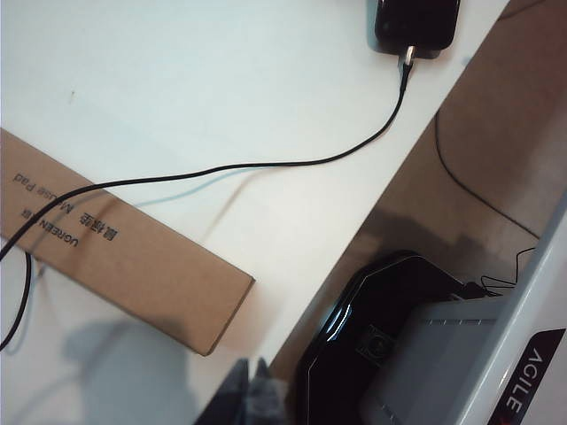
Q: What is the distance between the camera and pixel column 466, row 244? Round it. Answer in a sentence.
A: Judging by eye, pixel column 466, row 244 is 115cm from the camera.
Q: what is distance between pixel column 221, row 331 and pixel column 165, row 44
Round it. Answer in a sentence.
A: distance from pixel column 221, row 331 to pixel column 165, row 44 is roughly 28cm
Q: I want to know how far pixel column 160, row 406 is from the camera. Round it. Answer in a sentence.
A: The distance between the camera and pixel column 160, row 406 comes out to 34cm.
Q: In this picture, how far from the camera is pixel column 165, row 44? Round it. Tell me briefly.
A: Pixel column 165, row 44 appears at a camera distance of 40cm.
